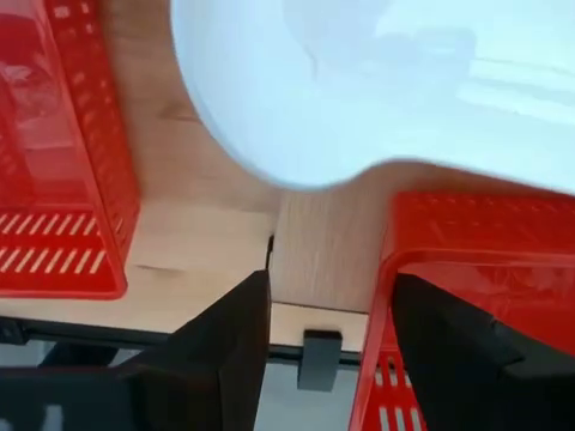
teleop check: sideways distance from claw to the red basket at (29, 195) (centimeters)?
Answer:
15.7 centimeters to the left, roughly.
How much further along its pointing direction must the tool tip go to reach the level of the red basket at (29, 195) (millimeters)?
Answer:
Roughly 102 millimeters.
